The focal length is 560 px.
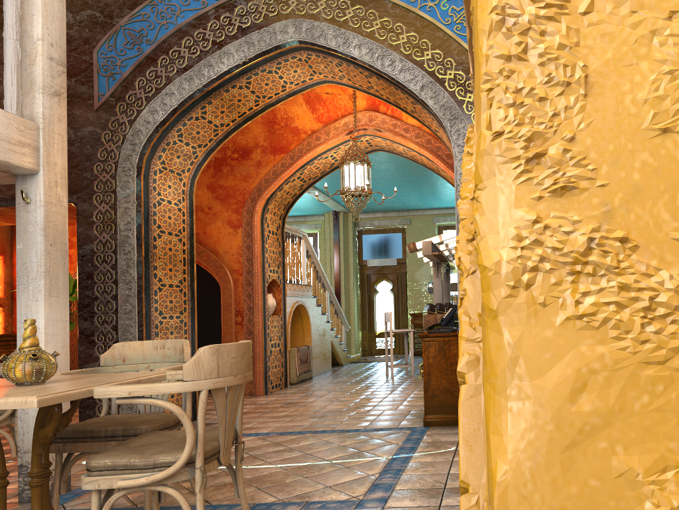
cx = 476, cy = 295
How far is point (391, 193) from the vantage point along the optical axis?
14835mm

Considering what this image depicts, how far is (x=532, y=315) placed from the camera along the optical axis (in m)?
0.45

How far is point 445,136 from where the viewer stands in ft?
22.2

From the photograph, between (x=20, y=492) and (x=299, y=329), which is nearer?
(x=20, y=492)

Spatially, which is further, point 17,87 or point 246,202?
point 246,202

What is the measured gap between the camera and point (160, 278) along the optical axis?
674 cm

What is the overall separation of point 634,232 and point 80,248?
7607 millimetres

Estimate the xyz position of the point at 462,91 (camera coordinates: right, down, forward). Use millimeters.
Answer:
(-187, -2274, 6320)

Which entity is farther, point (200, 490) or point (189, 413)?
point (189, 413)

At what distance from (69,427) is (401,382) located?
23.3 ft

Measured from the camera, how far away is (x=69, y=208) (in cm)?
672

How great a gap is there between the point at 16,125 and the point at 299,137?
5753 mm

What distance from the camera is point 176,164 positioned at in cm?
702

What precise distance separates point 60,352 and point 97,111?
11.4 ft

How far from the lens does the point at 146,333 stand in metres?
6.45

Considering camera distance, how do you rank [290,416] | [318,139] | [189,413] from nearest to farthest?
1. [189,413]
2. [290,416]
3. [318,139]

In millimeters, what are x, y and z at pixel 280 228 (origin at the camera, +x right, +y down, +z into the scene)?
(-3673, -1262, 10583)

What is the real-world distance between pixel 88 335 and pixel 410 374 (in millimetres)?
6251

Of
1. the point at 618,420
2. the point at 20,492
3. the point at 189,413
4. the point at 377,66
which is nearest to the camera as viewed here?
the point at 618,420

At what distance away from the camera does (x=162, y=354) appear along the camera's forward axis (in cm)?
408

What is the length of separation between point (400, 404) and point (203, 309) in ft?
16.0

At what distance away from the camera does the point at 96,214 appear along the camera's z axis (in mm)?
6452

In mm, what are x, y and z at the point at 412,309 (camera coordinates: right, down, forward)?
(-1941, 436, 17308)
